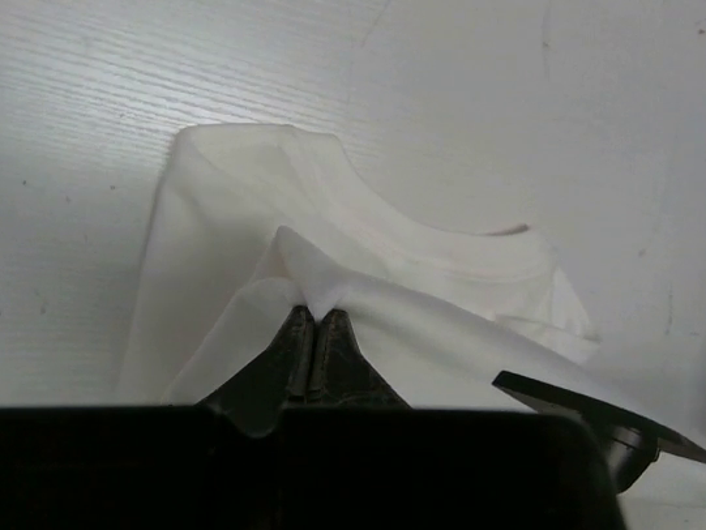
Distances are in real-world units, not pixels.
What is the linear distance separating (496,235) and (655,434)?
15.3 cm

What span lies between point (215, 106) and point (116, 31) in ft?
0.175

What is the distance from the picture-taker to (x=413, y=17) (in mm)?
277

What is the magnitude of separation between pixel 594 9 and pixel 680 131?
0.112m

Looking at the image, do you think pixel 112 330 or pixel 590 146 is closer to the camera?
pixel 112 330

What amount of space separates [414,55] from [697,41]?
8.53 inches

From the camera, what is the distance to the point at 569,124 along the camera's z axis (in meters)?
0.326

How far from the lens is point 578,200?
0.340 m

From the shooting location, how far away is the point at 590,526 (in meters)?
0.030

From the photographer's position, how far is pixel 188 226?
255 millimetres

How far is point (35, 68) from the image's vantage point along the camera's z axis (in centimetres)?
22.0

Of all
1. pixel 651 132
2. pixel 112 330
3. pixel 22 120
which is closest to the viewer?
pixel 22 120

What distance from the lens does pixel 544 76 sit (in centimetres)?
31.3

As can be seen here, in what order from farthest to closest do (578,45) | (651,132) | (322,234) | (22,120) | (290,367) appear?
(651,132)
(578,45)
(322,234)
(22,120)
(290,367)

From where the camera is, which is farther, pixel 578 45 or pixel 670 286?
pixel 670 286

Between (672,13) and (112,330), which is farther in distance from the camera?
(672,13)

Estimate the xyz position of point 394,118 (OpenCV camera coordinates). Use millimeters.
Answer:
(23, -81, 284)

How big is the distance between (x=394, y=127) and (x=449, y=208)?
59mm

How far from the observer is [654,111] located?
34.9 cm

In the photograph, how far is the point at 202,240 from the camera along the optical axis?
0.259m

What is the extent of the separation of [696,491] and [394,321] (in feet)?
0.499

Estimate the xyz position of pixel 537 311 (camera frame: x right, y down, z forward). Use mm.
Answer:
(123, 31, 345)

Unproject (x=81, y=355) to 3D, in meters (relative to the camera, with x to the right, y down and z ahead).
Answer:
(-0.134, 0.045, 0.248)
